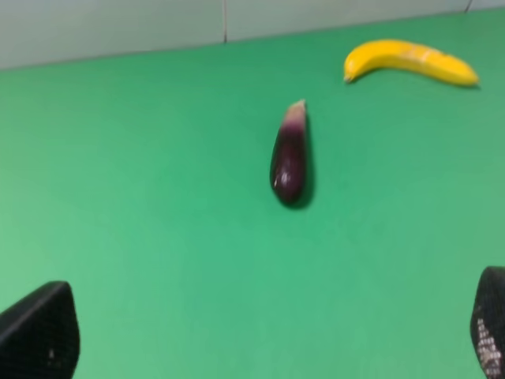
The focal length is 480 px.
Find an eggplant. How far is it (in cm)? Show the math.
Pixel: (289, 154)
Edges: (273, 151), (305, 152)
Apparent size = sqrt((305 - 273)^2 + (152 - 151)^2) = 32 px
True size: about 3.8 cm
Depth = focal length * true size / apparent size = 480 * 3.8 / 32 = 57.0 cm
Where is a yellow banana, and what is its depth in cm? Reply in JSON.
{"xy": [410, 60], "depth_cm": 67.9}
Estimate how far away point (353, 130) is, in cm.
62.8
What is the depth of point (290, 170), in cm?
54.0
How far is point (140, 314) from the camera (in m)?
0.478
